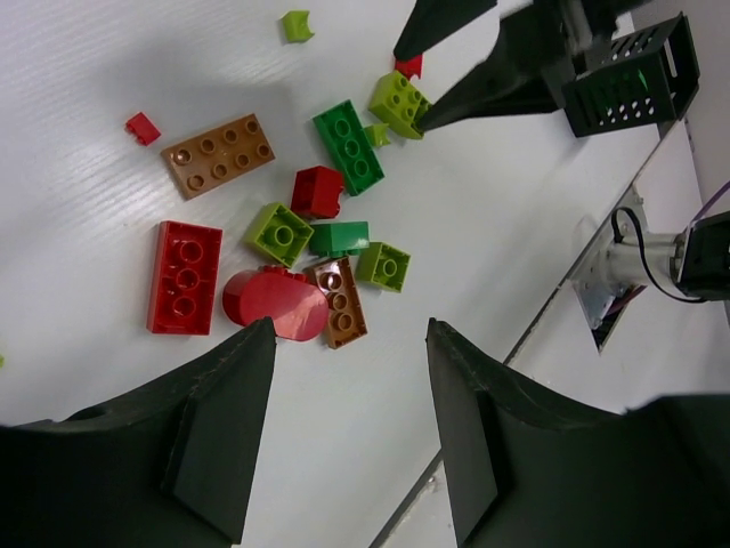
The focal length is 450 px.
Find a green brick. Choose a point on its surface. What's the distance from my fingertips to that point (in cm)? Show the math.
Where the fingertips would meet: pixel (348, 330), depth ≈ 14.9 cm
Green brick: pixel (277, 233), depth ≈ 29.9 cm
Ahead = object depth − fingertip depth = 29.9 − 14.9 = 15.0 cm
Right of the fingertips ≈ -5.4 cm
Down from the fingertips ≈ -4.6 cm
Distance = √(ahead² + right² + down²) = √(15.0² + (-5.4)² + (-4.6)²) = 16.6 cm
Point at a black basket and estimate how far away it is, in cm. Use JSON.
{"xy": [645, 80], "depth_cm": 43.9}
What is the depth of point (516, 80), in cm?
18.4
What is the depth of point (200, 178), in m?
0.269
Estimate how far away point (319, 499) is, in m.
0.343
